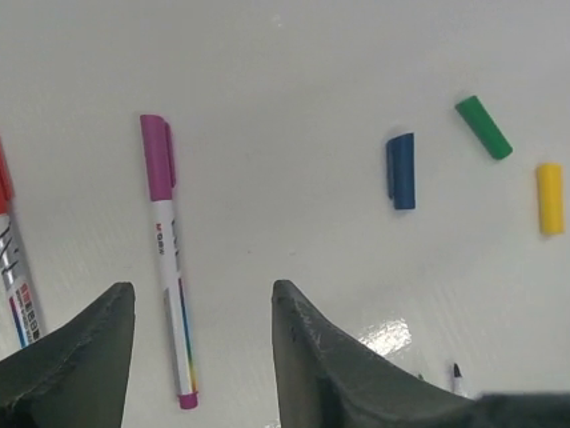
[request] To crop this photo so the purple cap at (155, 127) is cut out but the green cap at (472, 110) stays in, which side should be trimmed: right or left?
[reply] left
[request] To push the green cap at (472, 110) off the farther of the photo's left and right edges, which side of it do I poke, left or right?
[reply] right
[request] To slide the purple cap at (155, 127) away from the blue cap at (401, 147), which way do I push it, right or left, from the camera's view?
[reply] left
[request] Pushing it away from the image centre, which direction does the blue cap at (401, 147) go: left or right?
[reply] right
